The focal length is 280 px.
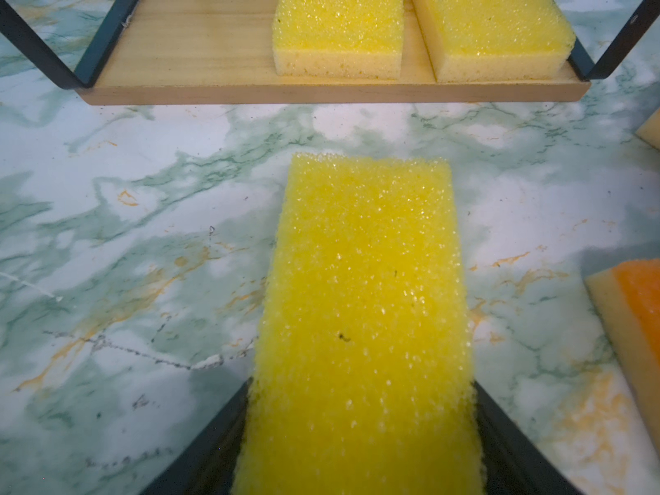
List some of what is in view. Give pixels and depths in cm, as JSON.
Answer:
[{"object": "bottom board", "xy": [186, 56], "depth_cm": 16.8}, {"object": "yellow sponge", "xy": [367, 279], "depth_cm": 8.8}]

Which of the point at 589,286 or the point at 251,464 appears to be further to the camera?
the point at 589,286

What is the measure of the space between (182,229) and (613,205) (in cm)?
20.6

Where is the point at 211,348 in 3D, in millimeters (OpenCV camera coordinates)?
(-44, 35, 114)

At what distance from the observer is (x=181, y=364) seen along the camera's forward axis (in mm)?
113

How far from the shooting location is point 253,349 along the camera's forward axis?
0.112 m

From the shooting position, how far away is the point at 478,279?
11.4 centimetres

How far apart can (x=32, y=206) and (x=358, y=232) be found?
15.8cm

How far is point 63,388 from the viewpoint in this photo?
0.114 meters

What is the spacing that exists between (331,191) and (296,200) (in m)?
0.013

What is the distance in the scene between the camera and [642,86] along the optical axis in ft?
0.490

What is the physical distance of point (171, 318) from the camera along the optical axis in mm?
120

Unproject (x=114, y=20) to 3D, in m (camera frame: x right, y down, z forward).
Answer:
(-0.133, -0.131, 0.180)

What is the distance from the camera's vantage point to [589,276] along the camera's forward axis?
106 mm

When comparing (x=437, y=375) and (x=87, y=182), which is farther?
(x=87, y=182)

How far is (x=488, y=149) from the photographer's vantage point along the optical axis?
0.140m

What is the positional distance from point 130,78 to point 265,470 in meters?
0.191

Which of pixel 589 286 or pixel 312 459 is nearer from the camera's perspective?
pixel 312 459
